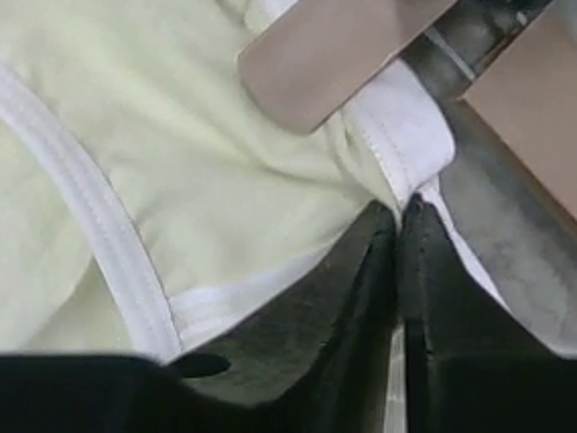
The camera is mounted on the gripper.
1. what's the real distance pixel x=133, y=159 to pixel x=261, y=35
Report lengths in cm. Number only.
3.5
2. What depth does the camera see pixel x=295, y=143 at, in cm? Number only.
15.7
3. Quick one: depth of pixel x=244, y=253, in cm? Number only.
16.1
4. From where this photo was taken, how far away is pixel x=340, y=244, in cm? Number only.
12.0
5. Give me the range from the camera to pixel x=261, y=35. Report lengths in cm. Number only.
15.1
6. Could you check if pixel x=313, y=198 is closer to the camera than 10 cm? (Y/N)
N
